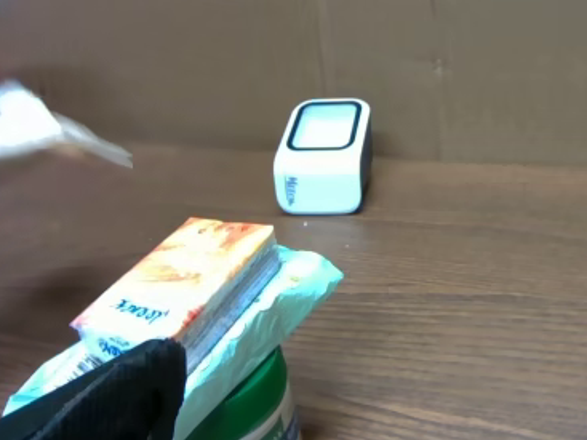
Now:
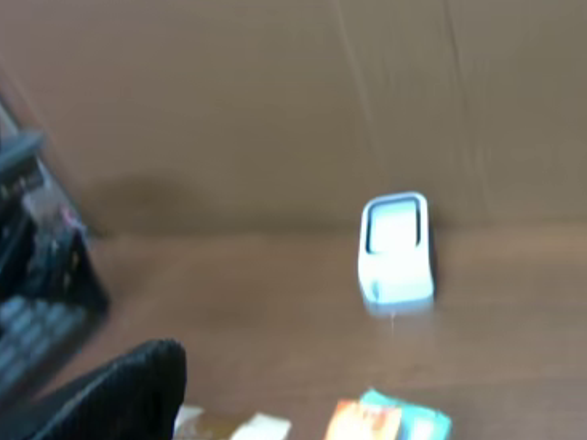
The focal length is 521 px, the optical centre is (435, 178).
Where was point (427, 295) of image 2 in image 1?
[351, 208]
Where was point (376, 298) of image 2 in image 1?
[289, 203]
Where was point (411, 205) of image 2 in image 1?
[351, 109]
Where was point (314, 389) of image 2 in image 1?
hidden
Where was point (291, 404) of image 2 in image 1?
hidden
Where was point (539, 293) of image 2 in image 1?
[484, 220]
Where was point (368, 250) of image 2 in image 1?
[290, 146]
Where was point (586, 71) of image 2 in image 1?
out of view
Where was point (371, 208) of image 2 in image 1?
[303, 108]
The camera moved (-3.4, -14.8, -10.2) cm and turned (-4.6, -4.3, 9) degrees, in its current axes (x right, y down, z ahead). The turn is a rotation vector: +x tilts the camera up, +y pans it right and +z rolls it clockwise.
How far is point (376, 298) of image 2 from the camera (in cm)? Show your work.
Match in image 1: (289, 203)
Lens distortion: small
Without the rotation = (289, 203) rotated by (4.6, 4.3, -9) degrees = (333, 180)
Parallax in y = 180 - 298 = -118 px
Pixels from centre = 180 - 178 = 2 px
Depth = (focal length · move down - pixels from centre · move ahead) / parallax = (521 · (-14.8) - 2 · (-10.2)) / (-118) = (-7710.8 - (-20.4)) / (-118) = -7690.4 / (-118) = 65.2 cm
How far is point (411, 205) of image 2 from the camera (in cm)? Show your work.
Match in image 1: (351, 109)
Lens distortion: small
Without the rotation = (351, 109) rotated by (4.6, 4.3, -9) degrees = (377, 78)
Parallax in y = 78 - 205 = -127 px
Pixels from centre = 78 - 178 = -100 px
Depth = (focal length · move down - pixels from centre · move ahead) / parallax = (521 · (-14.8) - (-100) · (-10.2)) / (-127) = (-7710.8 - 1020) / (-127) = -8730.8 / (-127) = 68.7 cm
